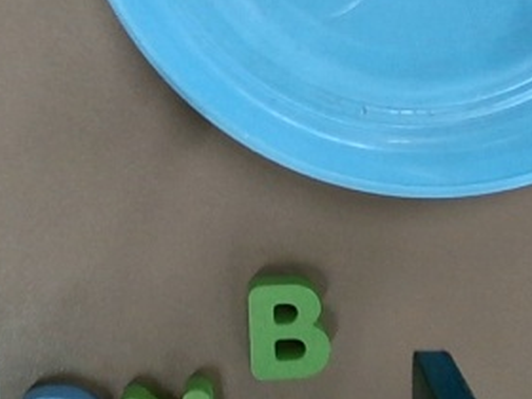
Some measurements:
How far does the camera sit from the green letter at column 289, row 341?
The green letter at column 289, row 341 has a depth from the camera of 23.4 cm.
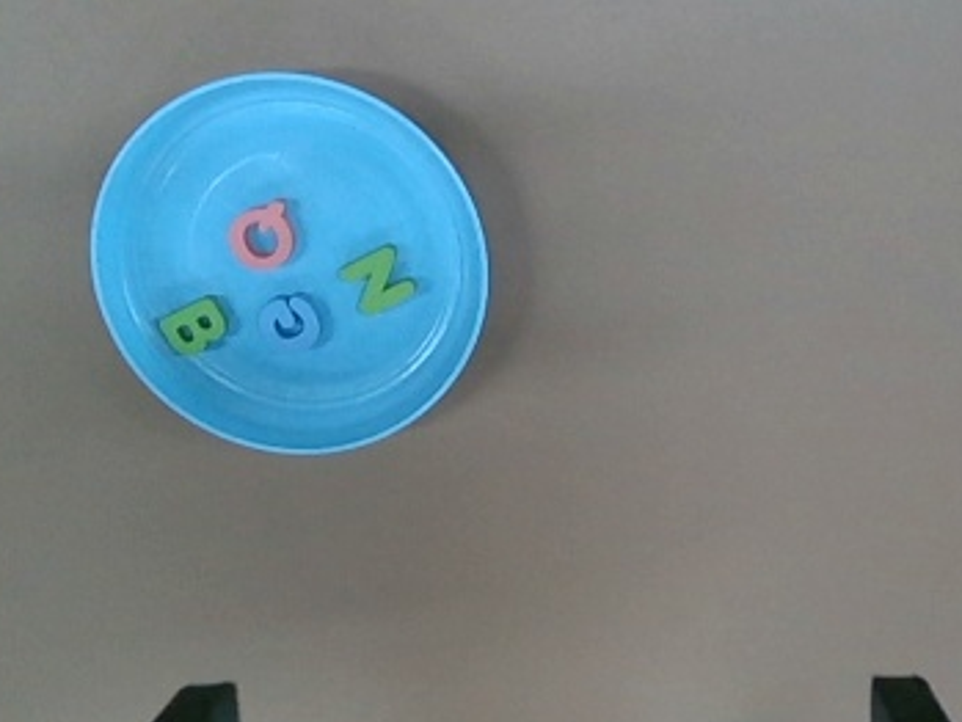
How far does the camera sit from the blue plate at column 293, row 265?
The blue plate at column 293, row 265 has a depth from the camera of 55.6 cm.
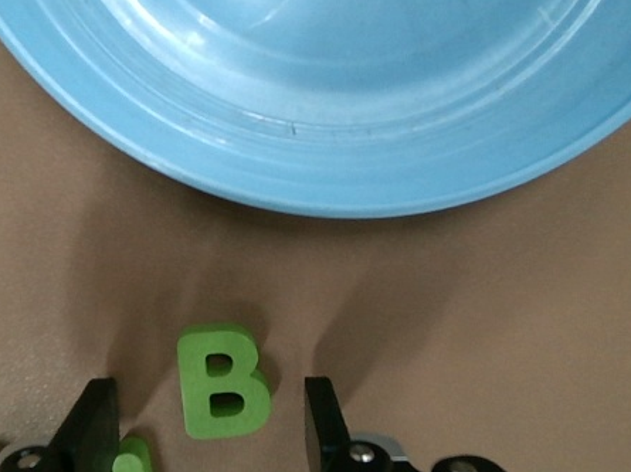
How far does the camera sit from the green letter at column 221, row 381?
The green letter at column 221, row 381 has a depth from the camera of 15.0 cm.
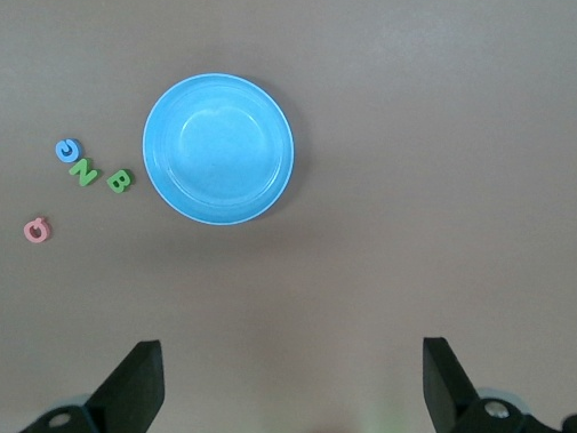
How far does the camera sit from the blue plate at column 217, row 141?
The blue plate at column 217, row 141 has a depth from the camera of 59.3 cm.
